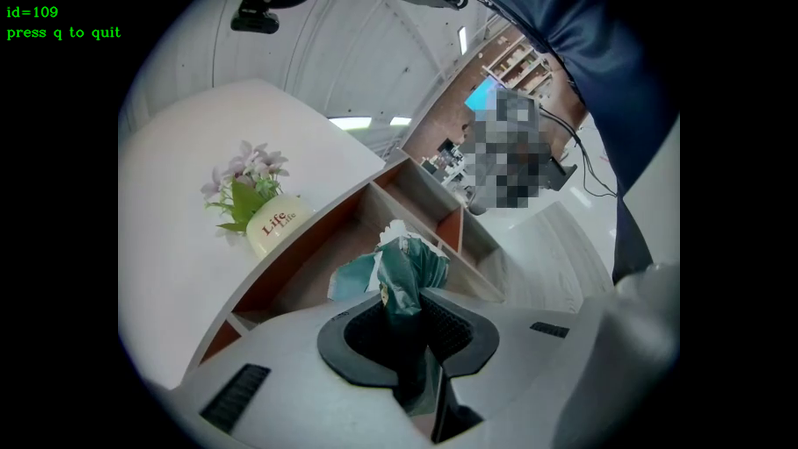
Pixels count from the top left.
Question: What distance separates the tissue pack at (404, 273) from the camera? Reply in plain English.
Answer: I'd say 10 cm.

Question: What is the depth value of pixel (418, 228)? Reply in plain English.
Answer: 30 cm, roughly.

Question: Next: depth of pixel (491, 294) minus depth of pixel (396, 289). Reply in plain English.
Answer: Pixel (491, 294) is farther by 26 cm.

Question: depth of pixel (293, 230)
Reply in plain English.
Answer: Around 15 cm.

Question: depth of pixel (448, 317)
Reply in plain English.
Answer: Its depth is about 7 cm.

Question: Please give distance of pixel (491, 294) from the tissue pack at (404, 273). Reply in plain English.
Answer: 43 cm

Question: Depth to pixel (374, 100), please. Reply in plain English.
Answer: It's about 212 cm away.

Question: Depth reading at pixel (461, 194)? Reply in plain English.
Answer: Somewhere near 270 cm.

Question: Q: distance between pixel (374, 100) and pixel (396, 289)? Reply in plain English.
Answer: I'd say 328 cm.

